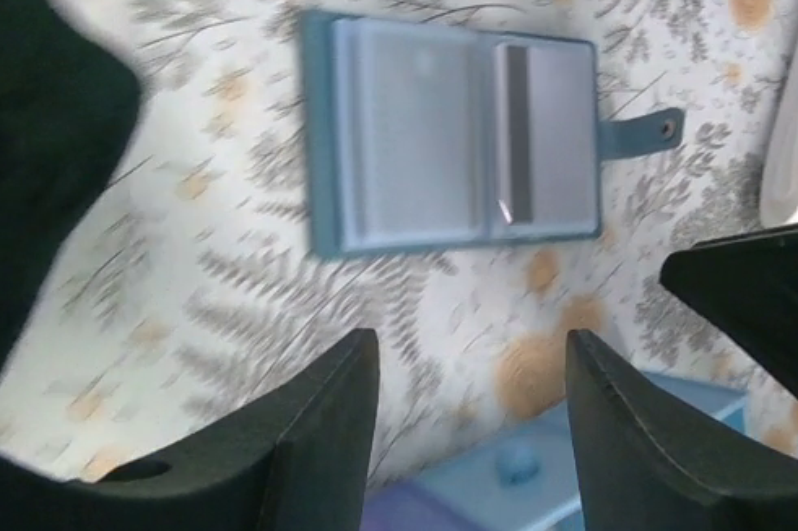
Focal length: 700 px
The card holder @ (459,137), left or right of the fingertips, and how much?
1.0 cm left.
